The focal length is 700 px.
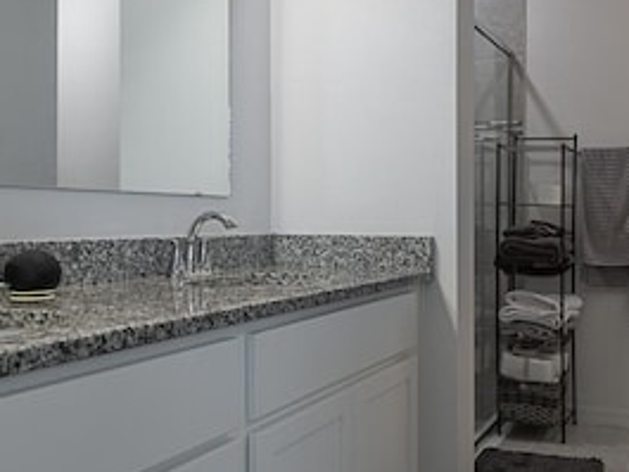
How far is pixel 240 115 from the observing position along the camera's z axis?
83.4 inches

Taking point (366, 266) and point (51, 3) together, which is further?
point (366, 266)

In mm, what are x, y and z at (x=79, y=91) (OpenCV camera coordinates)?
(-507, -326, 1674)

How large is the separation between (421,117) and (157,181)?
0.72 metres

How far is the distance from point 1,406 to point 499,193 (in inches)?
106

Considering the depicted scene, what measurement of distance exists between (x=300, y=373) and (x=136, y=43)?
948 millimetres

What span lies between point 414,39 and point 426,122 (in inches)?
9.5

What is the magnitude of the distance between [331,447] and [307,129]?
3.31 ft

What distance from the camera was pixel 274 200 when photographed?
2.23 metres

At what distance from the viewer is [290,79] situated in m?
2.18

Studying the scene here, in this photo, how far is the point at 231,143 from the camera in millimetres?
2082

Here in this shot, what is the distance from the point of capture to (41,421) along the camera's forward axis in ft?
2.96

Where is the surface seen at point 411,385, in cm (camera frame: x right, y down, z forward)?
(27, 40, 188)

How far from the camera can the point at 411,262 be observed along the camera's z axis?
1.96 meters

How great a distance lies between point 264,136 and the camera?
86.6 inches

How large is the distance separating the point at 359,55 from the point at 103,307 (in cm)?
111

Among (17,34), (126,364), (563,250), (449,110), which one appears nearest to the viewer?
(126,364)

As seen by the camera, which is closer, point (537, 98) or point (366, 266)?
point (366, 266)

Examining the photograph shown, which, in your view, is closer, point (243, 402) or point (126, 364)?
point (126, 364)

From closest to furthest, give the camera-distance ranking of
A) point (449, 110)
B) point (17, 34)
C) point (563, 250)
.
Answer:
point (17, 34)
point (449, 110)
point (563, 250)

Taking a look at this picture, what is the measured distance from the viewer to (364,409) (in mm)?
1632

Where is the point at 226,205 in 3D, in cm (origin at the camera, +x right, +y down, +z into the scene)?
(-23, -9, 209)

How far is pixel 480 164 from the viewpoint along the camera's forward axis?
10.0 feet
